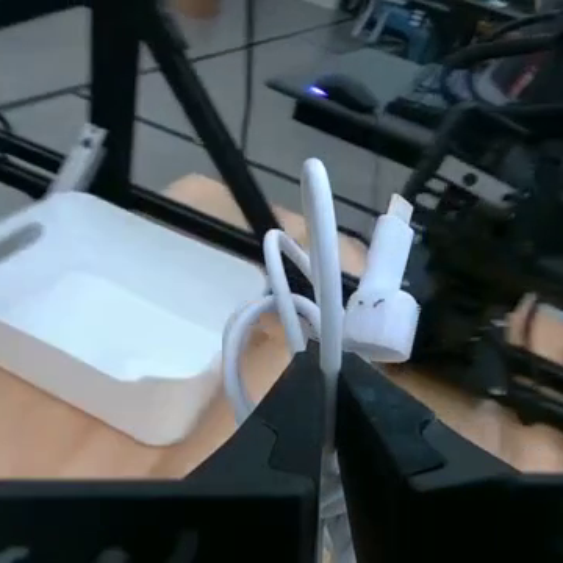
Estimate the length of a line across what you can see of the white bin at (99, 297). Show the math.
True size ≈ 15.1 cm
Edge pixels: (48, 391), (131, 214)
Apparent size = √((131 - 48)² + (391 - 214)²) = 195 px
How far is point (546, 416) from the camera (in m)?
0.453
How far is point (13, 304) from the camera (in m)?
0.374
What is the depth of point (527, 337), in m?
0.537
